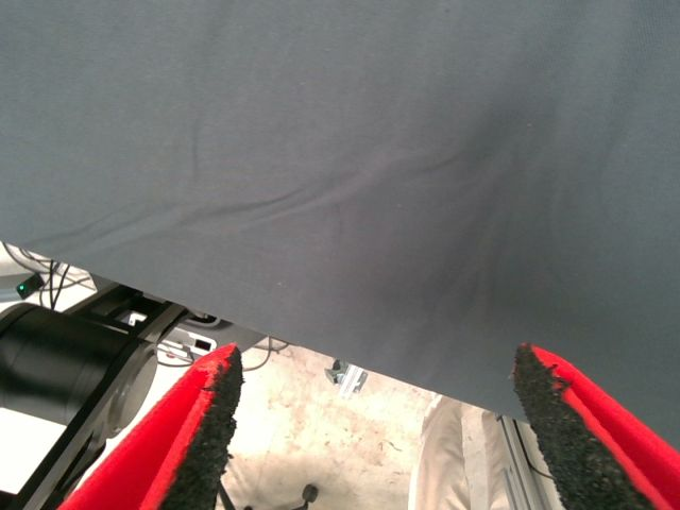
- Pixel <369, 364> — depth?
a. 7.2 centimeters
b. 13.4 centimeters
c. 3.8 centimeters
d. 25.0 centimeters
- d
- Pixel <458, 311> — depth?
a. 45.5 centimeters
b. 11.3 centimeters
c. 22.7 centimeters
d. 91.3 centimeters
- c
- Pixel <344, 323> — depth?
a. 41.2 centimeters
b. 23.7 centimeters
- b
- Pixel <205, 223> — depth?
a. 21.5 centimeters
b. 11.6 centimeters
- a
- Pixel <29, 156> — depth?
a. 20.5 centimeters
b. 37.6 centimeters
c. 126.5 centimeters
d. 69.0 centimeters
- a
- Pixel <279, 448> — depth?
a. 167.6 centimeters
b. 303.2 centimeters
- a
